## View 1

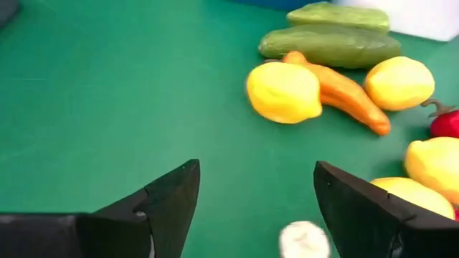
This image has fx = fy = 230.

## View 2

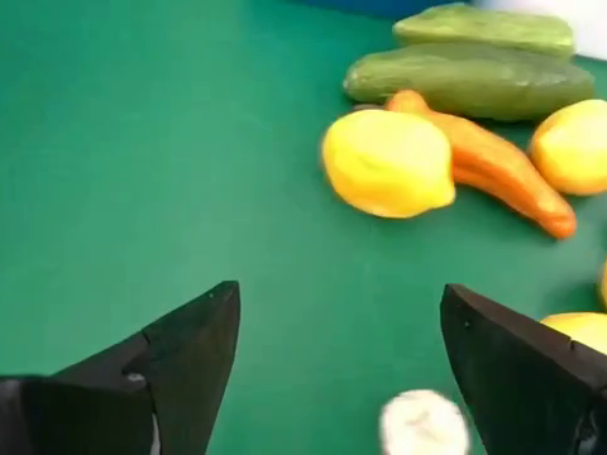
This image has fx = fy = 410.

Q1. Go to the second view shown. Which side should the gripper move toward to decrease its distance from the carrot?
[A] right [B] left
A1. A

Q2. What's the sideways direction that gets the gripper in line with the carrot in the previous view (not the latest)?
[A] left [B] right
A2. B

